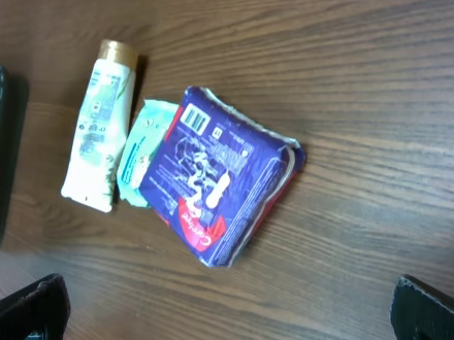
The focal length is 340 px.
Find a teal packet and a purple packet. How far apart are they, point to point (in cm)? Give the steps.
Teal packet: at (152, 124), depth ≈ 38.7 cm
Purple packet: at (225, 165), depth ≈ 28.6 cm
Gap in the image plane ≈ 9.9 cm
Depth gap = 38.7 - 28.6 = 10.1 cm
Distance = √(gap in the image plane² + depth gap²) = √(9.9² + 10.1²) = 14.1 cm
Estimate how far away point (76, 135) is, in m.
0.42
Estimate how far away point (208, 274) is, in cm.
35.3
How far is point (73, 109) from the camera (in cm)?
52.4
